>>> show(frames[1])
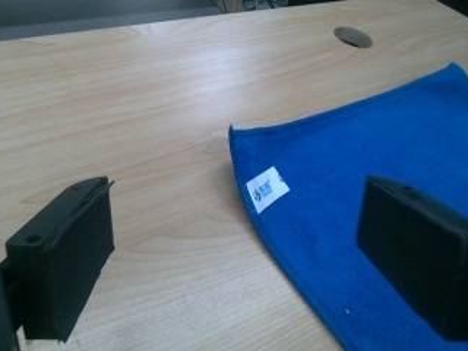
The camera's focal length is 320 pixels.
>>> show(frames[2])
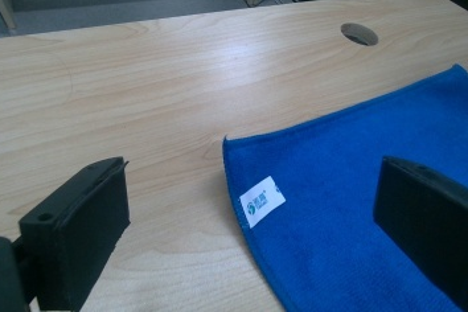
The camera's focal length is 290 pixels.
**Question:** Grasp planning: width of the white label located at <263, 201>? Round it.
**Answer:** 2 cm

